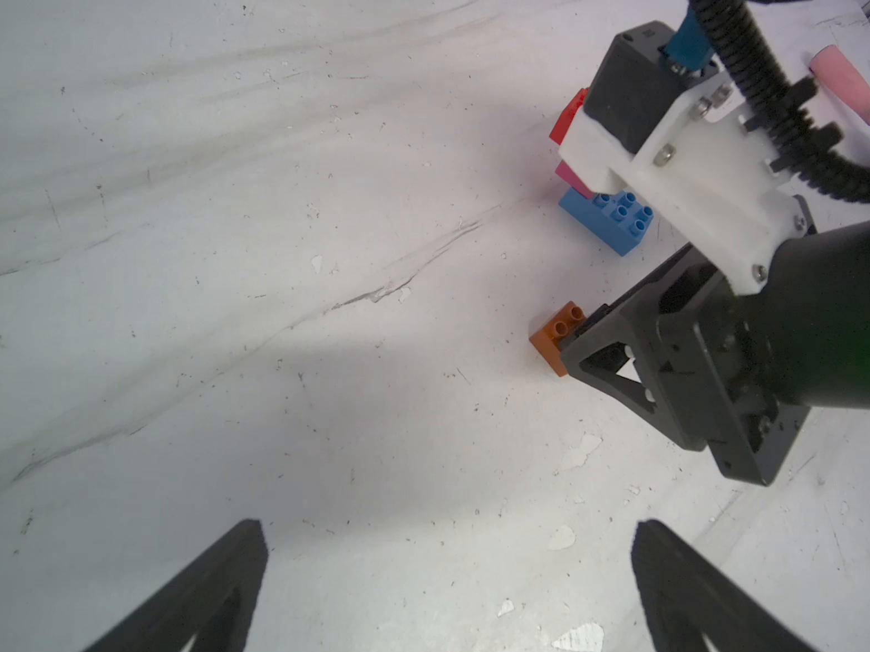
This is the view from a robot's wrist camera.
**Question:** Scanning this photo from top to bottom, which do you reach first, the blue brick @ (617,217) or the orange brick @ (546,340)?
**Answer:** The blue brick.

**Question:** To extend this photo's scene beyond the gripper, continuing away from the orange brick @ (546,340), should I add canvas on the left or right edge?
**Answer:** Left.

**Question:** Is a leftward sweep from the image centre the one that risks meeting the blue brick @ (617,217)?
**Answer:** No.

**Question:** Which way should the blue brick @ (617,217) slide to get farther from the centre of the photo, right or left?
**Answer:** Right.

